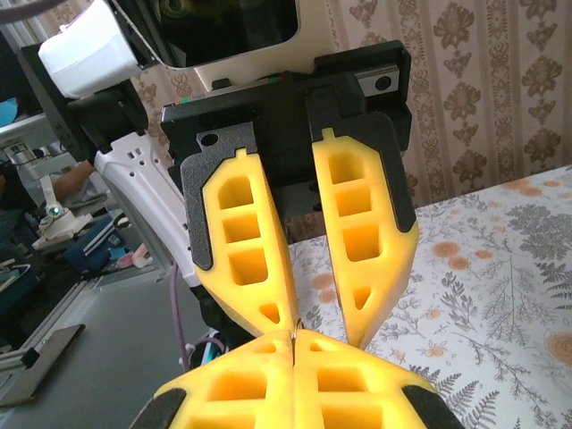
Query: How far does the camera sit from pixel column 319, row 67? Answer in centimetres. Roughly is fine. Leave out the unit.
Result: 13
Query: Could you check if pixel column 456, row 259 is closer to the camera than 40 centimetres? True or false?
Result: false
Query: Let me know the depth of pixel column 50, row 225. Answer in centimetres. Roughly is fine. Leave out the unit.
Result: 120
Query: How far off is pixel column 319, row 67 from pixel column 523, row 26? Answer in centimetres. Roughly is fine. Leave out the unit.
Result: 67
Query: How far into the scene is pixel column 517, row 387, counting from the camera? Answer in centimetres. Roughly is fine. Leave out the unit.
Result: 34
